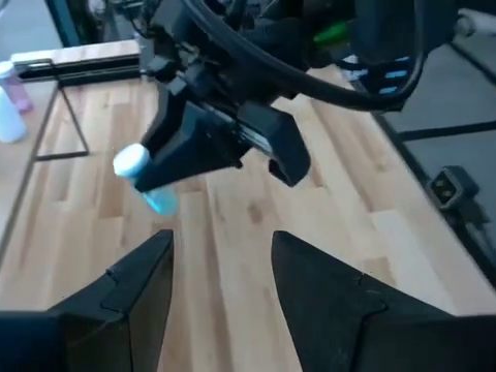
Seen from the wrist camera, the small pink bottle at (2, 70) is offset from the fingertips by 249 millimeters to the left.
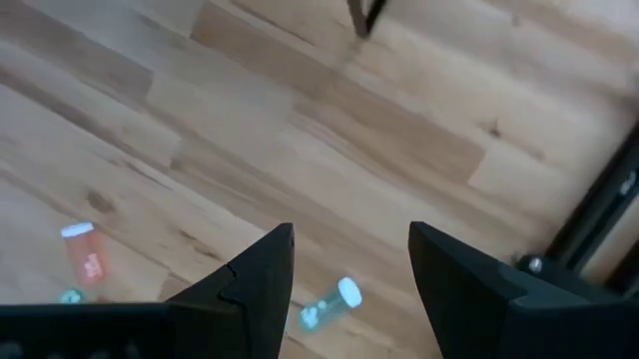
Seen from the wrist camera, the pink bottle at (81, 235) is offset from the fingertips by 279 millimeters to the left.
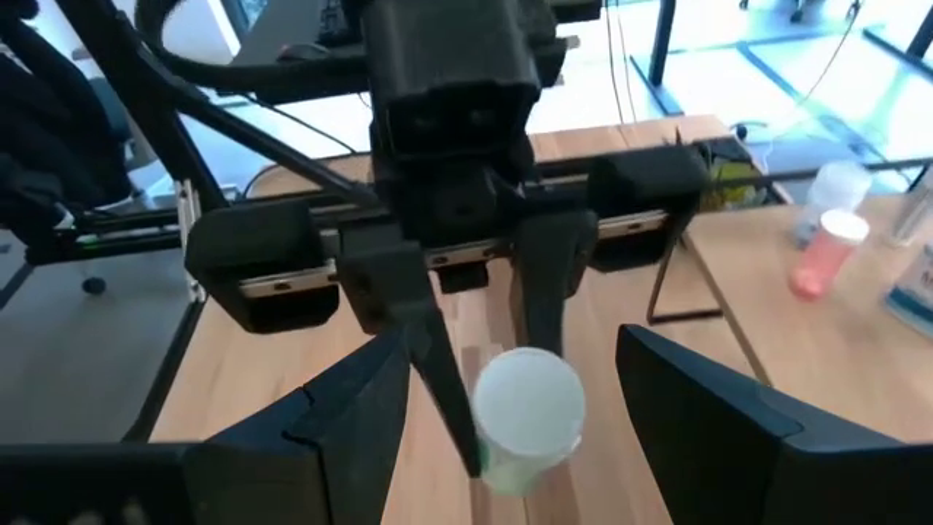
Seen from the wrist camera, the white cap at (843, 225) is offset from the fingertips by 220 millimeters to the right.
